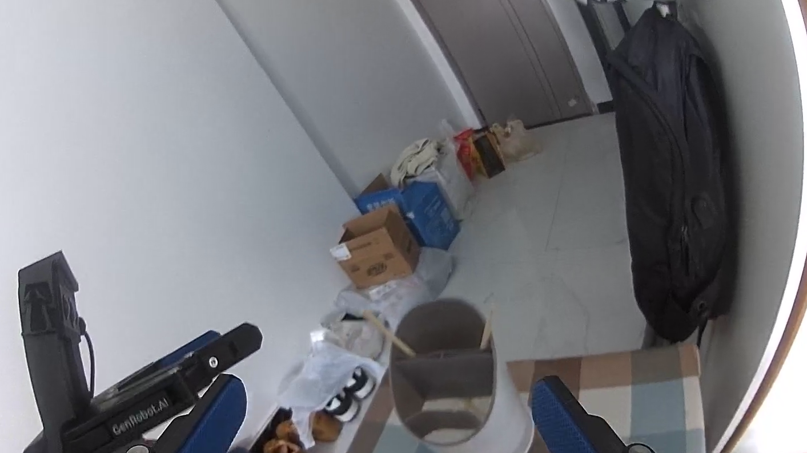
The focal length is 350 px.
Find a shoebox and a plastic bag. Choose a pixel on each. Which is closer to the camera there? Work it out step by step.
Shoebox: at (424, 206), depth ≈ 144.1 cm
Plastic bag: at (328, 365), depth ≈ 109.5 cm
Depths: 109.5 < 144.1
Closer: plastic bag
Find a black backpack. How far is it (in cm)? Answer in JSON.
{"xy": [671, 121], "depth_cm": 24.2}
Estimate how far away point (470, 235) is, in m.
1.546
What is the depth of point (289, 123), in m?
1.268
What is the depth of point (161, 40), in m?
0.838
